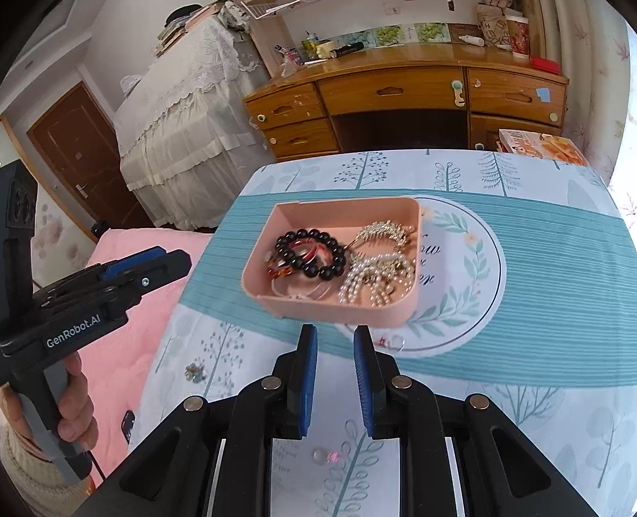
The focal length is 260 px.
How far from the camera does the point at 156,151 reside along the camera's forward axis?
4.827 ft

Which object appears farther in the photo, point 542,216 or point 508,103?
point 508,103

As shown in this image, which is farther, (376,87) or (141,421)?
(376,87)

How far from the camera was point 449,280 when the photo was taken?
0.886ft

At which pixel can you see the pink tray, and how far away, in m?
(339, 310), 0.257 m

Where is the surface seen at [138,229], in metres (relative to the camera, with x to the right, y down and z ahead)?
(-1.001, -0.171, 1.161)

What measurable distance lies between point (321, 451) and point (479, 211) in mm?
365

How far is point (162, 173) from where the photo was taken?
62.70 inches

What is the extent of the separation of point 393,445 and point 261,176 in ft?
1.915

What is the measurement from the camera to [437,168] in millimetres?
393

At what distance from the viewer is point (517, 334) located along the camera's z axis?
0.201m

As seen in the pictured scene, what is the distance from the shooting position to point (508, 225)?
27.8 cm

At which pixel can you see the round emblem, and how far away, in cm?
[460,273], 27.0 cm

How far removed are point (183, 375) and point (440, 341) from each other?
0.331 metres

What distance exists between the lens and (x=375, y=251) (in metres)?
0.329

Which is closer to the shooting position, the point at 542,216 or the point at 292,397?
the point at 292,397

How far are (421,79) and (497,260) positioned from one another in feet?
2.659

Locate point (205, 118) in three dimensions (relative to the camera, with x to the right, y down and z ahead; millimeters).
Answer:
(-604, -738, 1114)

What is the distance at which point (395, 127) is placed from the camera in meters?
0.983
